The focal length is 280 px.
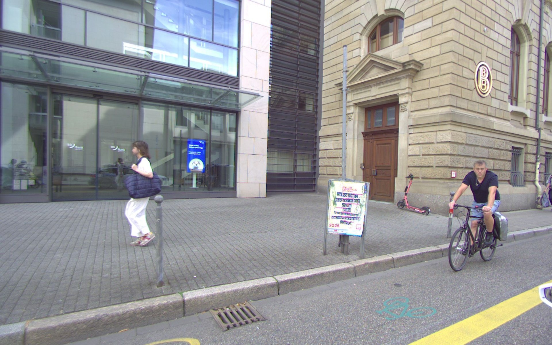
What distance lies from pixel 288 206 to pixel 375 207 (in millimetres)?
3124

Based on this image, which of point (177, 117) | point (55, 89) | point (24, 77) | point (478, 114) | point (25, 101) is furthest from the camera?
point (177, 117)

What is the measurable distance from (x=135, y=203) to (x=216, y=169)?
14.7m

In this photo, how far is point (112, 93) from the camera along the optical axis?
9210 millimetres

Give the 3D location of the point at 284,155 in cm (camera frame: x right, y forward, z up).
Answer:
(31, 1414, 92)

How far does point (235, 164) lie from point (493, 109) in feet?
33.9

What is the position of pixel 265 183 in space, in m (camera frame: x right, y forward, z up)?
(-0.60, 13.07, -0.41)

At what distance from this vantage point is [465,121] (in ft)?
31.6

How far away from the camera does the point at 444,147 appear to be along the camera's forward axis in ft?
30.6

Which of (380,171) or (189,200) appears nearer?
(189,200)

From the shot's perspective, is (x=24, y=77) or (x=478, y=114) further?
(x=478, y=114)

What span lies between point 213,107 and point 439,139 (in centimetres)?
811

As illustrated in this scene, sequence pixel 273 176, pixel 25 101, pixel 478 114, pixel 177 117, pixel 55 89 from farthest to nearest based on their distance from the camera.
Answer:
pixel 177 117
pixel 25 101
pixel 273 176
pixel 478 114
pixel 55 89

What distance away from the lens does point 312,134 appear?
46.7 feet

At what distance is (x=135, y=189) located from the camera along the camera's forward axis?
14.6ft

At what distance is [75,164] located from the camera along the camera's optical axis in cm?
2330

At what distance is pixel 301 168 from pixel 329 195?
33.1 feet

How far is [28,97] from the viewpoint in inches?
861

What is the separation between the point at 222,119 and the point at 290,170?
64.7ft

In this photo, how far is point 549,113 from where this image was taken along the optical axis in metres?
14.4

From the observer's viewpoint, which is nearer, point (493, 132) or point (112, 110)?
point (493, 132)

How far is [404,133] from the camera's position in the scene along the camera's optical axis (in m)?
10.4

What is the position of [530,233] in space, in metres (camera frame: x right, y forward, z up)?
(6.99, 7.84, -1.56)
